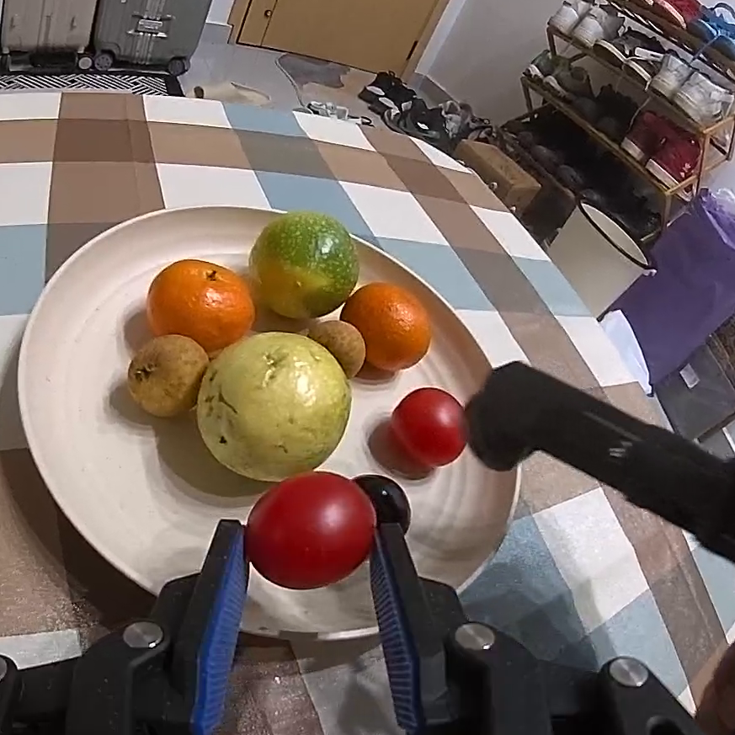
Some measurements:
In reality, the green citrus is 5.4 cm wide.
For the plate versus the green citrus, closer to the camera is the plate.
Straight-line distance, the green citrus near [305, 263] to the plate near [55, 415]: 13.0 cm.
